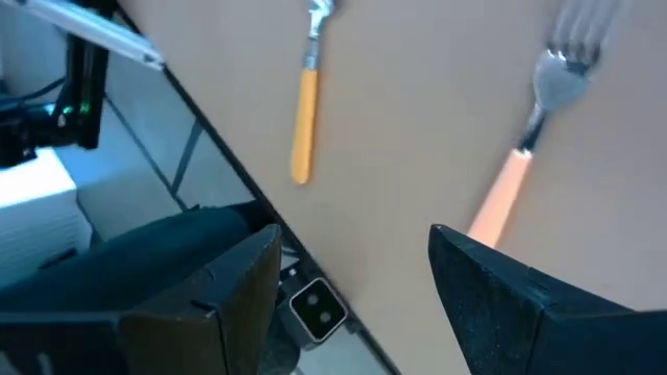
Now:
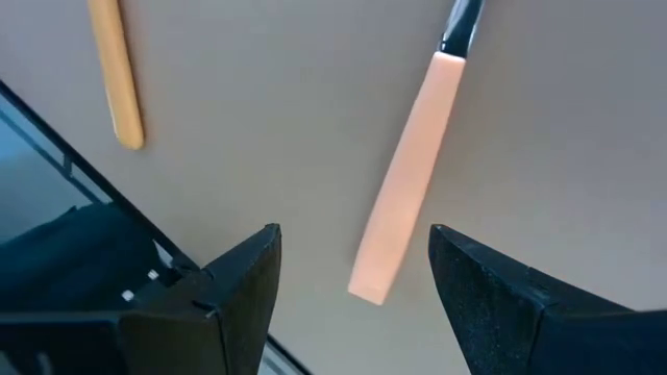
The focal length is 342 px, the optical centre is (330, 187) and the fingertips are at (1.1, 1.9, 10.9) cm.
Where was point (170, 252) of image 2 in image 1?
[301, 258]
